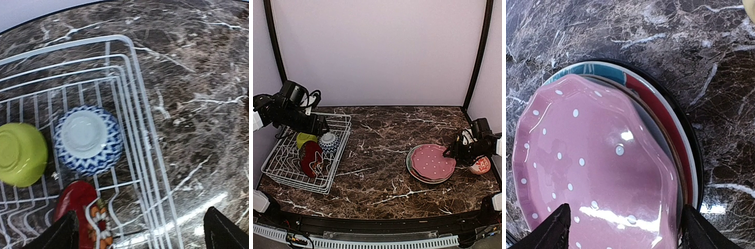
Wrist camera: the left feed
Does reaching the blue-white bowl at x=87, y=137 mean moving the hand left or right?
For the blue-white bowl at x=87, y=137, it's left.

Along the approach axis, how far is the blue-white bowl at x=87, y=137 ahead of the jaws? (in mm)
143mm along the approach axis.

